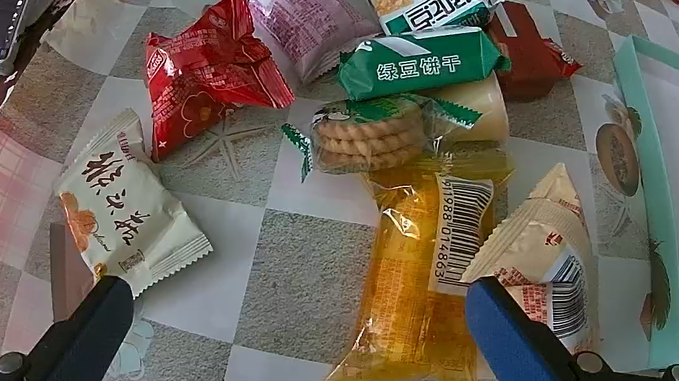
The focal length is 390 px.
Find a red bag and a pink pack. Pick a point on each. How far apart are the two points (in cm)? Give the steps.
Red bag: pixel (204, 74), depth ≈ 16.9 cm
Pink pack: pixel (292, 10), depth ≈ 20.3 cm
Offset across the image ≈ 5.9 cm
Depth offset = 20.3 - 16.9 = 3.4 cm
Total distance = √(offset across the image² + depth offset²) = √(5.9² + 3.4²) = 6.8 cm
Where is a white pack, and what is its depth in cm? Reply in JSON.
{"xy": [125, 213], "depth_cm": 17.3}
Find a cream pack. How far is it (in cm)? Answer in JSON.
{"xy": [542, 239], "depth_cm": 11.7}
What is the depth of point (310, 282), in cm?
17.3
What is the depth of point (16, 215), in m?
0.18
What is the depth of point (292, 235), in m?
0.18
